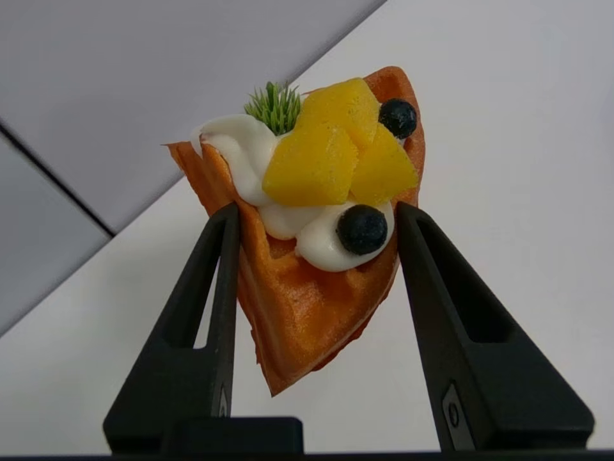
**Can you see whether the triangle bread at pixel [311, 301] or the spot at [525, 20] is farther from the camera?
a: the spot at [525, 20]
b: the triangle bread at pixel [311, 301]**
a

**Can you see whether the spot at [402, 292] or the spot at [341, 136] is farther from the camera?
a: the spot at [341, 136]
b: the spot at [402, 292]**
b

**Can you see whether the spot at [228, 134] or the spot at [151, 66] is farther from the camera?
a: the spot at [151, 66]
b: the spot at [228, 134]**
a

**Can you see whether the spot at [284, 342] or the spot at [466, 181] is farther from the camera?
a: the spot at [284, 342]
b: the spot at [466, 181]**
b

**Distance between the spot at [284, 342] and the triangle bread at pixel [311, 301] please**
1.4 cm.

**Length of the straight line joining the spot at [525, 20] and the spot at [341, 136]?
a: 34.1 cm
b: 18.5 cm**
a

